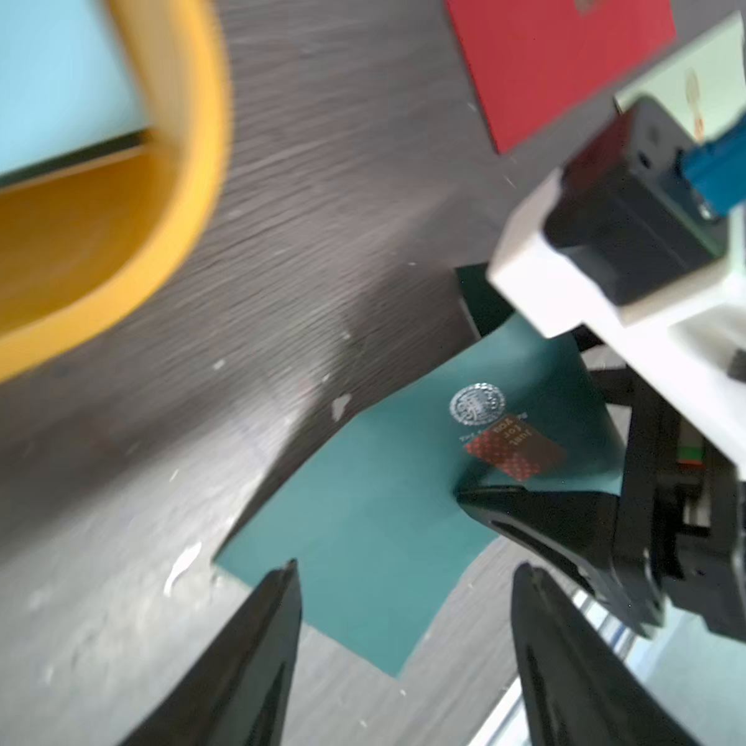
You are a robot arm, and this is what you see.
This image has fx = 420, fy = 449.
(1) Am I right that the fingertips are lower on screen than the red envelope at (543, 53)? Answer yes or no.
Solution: yes
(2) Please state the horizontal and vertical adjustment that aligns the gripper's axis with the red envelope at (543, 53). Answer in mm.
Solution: right: 81 millimeters and up: 126 millimeters
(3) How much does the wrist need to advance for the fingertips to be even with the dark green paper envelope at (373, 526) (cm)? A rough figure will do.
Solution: 7 centimeters
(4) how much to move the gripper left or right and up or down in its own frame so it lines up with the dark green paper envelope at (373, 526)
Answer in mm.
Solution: left: 10 millimeters and down: 54 millimeters
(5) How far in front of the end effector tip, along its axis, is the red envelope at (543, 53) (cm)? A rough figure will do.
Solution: 21 centimeters
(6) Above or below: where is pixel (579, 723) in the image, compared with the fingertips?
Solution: below
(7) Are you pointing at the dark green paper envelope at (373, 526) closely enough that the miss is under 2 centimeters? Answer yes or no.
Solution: no
